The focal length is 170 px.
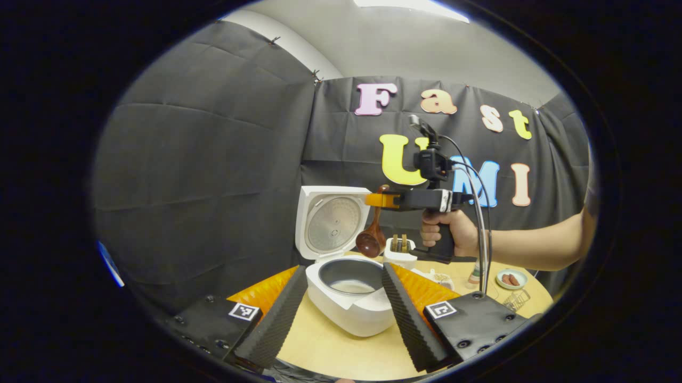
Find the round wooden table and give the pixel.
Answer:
[330, 346]

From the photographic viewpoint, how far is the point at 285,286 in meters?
0.102

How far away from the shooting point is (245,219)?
0.774 m

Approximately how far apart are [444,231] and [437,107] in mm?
1108

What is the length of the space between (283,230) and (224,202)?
45.6 cm

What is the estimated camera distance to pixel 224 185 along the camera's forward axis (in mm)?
657

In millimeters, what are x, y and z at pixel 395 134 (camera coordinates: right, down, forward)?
(348, -434, 999)

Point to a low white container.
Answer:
[439, 276]

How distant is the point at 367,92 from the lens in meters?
1.060

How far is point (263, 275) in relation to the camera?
0.855 m

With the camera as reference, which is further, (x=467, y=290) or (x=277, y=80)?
(x=277, y=80)

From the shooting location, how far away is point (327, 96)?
1148mm

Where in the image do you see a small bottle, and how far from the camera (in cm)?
(474,274), 47.2 cm

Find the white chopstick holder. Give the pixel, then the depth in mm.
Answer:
(400,254), 597 mm

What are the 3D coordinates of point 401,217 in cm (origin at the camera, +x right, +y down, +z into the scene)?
(36.3, 16.3, 96.9)

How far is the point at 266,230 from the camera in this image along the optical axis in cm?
89.8

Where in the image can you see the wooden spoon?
[371,242]

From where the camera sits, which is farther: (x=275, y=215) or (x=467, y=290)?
(x=275, y=215)

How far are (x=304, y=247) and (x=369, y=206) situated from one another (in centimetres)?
27.0

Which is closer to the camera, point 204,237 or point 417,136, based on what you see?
point 204,237

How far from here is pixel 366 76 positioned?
1076 mm

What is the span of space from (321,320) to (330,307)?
0.108 meters

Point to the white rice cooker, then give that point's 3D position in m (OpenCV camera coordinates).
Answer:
[351,311], at (0.023, 0.287, 0.283)
